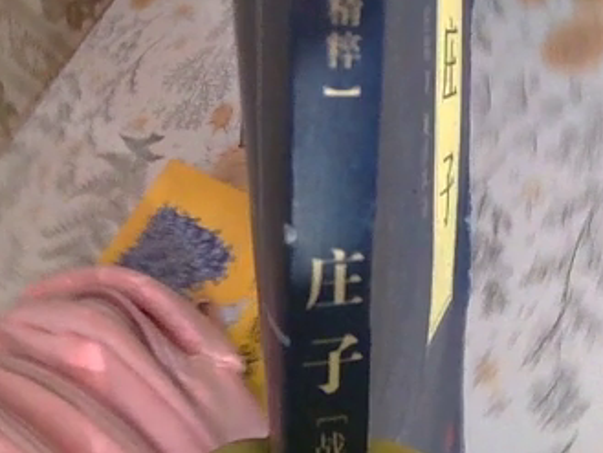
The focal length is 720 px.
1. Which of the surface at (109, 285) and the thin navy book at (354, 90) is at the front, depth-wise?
The thin navy book at (354, 90) sits closer.
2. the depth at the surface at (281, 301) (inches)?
It's roughly 2.5 inches from the lens.
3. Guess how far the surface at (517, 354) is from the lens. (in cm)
32.4 centimeters.
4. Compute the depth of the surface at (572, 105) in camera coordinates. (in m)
The depth is 0.376 meters.
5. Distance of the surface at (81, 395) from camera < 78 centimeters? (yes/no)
Yes
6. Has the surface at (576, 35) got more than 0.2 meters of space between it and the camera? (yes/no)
Yes
